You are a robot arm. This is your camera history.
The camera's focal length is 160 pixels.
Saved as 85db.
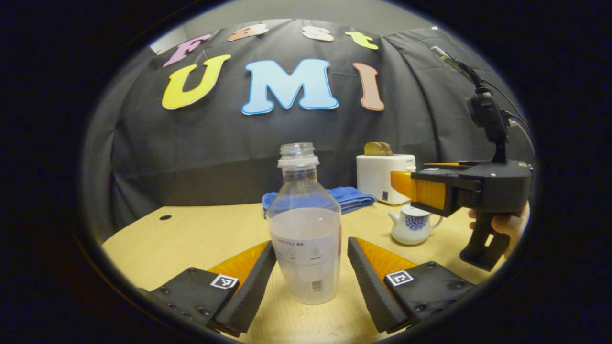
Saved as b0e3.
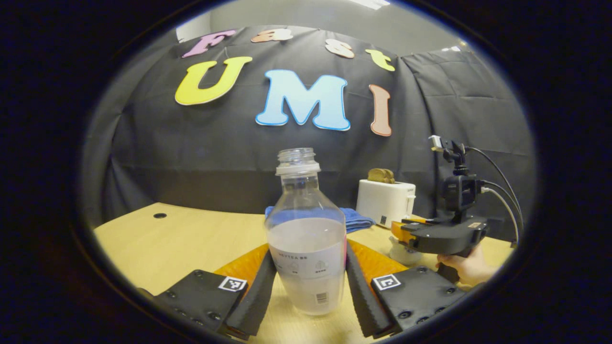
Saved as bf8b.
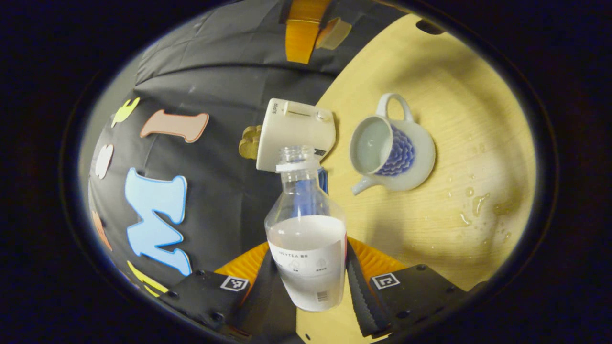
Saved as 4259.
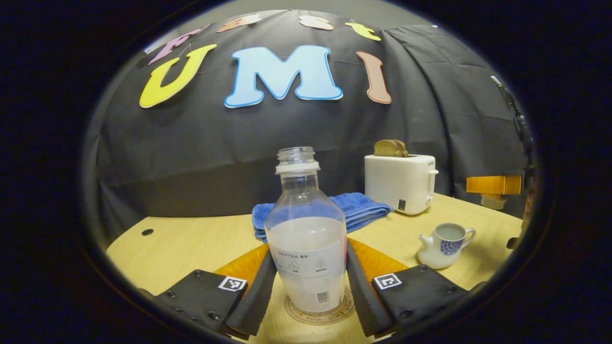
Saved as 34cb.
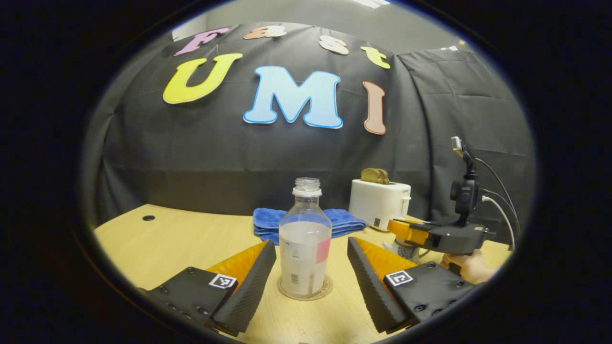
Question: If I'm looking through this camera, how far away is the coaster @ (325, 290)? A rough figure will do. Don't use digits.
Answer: eighteen centimetres

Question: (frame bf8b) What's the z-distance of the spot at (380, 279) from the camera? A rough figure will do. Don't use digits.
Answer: six centimetres

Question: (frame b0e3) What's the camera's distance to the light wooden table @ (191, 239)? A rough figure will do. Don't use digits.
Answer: twenty-nine centimetres

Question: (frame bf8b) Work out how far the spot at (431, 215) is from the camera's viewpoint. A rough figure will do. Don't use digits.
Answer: eleven centimetres

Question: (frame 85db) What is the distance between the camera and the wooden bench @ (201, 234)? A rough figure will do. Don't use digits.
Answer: thirty-two centimetres

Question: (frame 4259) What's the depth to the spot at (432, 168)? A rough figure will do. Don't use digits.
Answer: twenty-eight centimetres

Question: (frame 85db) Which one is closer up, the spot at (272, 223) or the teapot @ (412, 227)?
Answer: the spot at (272, 223)

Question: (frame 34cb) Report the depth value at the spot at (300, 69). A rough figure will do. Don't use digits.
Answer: fifty centimetres

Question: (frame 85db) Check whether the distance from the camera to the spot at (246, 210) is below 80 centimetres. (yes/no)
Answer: yes

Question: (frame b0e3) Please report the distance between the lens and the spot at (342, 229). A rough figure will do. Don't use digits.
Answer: ten centimetres

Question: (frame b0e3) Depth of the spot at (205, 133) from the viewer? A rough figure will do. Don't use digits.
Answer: forty-eight centimetres

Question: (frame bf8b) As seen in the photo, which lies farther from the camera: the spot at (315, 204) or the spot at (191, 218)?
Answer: the spot at (191, 218)

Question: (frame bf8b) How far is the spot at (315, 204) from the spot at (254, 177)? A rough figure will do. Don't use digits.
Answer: thirty-four centimetres

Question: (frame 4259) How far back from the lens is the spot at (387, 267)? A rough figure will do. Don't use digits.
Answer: seven centimetres

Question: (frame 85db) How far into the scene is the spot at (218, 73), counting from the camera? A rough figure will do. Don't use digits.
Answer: forty-five centimetres

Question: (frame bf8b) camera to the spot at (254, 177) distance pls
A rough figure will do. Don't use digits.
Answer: forty-one centimetres

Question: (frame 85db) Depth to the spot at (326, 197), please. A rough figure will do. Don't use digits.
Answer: twelve centimetres

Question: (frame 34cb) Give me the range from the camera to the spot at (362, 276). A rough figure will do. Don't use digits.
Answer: nine centimetres

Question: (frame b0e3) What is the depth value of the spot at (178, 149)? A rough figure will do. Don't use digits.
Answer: forty-six centimetres

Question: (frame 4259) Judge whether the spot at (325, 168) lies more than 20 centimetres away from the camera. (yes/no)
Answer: yes

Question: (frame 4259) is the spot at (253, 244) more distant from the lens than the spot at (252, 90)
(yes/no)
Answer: no

